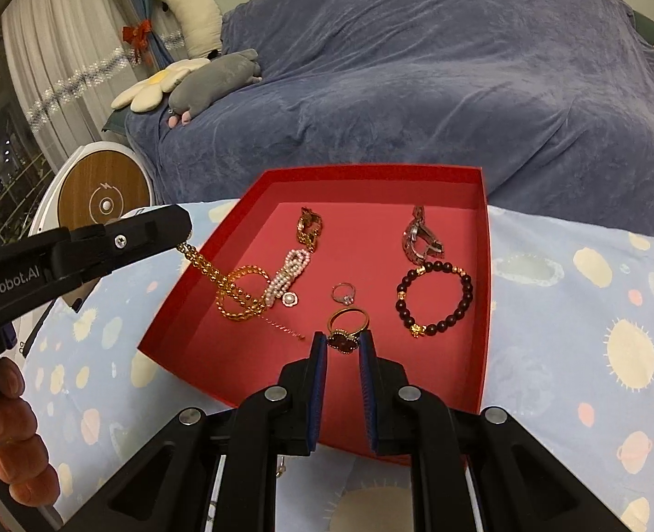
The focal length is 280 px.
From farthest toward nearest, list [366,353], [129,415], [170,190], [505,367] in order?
1. [170,190]
2. [129,415]
3. [505,367]
4. [366,353]

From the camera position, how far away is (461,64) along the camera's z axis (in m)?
0.615

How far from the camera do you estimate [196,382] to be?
20.8 cm

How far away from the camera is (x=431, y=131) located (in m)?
0.576

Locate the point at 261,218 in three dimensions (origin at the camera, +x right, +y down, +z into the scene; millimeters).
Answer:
(-77, -55, 321)

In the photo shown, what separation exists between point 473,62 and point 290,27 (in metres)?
0.837

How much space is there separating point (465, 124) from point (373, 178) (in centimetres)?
43.7

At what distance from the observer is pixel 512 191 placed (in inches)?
21.95

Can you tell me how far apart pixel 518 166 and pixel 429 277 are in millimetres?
526

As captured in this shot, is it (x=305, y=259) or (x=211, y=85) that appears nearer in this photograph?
(x=305, y=259)

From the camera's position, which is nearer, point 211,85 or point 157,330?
point 157,330

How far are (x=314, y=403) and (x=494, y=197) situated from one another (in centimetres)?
68.2

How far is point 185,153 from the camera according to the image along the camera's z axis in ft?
2.958

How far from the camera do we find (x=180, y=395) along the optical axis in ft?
0.668

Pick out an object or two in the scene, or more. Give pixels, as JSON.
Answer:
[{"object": "ring", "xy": [347, 328]}, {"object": "bangle", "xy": [239, 295]}]

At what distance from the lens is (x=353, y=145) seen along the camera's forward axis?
676 mm

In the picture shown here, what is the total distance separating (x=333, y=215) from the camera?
302mm

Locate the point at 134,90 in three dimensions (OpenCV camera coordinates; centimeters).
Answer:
(-88.6, -78.7, 87.1)
